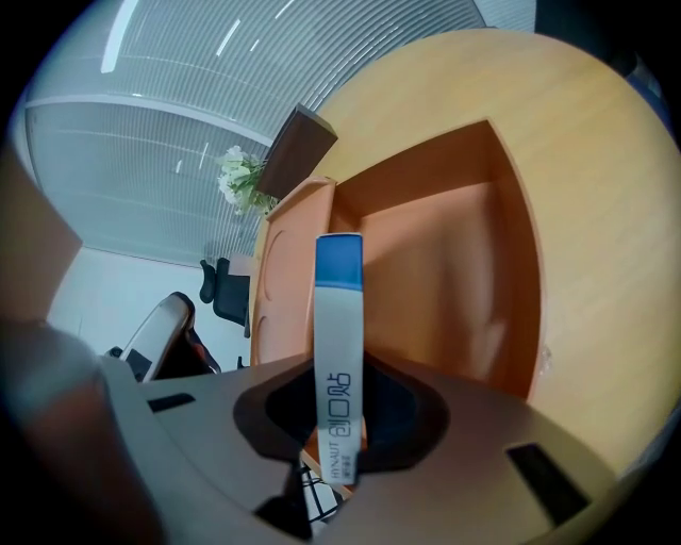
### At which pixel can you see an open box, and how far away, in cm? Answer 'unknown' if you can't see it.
(447, 246), 10 cm

